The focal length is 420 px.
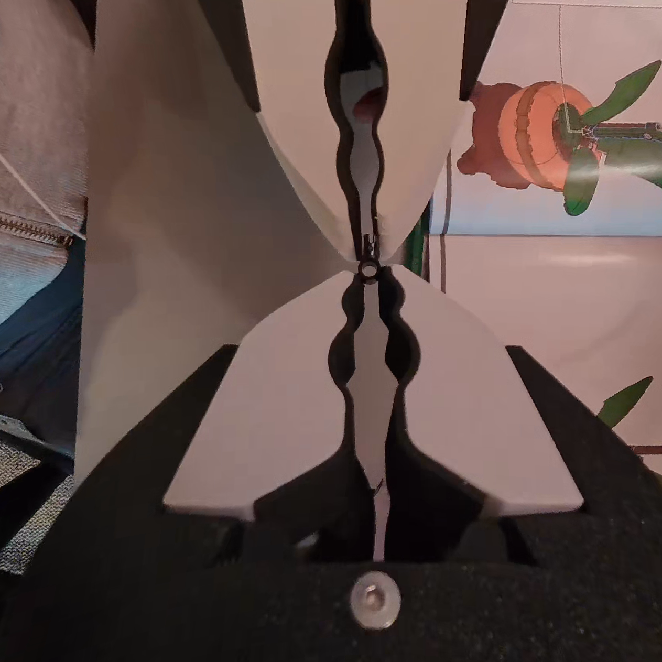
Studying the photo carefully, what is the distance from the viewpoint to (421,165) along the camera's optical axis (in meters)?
0.123

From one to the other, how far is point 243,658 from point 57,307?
33.1 centimetres

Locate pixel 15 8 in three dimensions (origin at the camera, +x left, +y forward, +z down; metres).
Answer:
(0.165, 0.236, -0.173)

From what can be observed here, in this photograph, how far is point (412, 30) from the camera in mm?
110

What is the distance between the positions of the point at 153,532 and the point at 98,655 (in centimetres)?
1.6

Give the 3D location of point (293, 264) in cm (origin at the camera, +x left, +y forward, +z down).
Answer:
(1.8, 21.6, -3.4)

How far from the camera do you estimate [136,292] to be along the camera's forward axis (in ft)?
0.734

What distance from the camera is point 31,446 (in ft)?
1.344

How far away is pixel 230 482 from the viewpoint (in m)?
0.070

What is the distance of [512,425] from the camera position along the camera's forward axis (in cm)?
7.3

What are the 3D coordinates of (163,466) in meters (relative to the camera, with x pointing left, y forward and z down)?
(0.026, 0.073, 0.022)

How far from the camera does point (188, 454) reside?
75 mm

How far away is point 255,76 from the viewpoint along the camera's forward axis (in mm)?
123

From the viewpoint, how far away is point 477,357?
0.088 metres
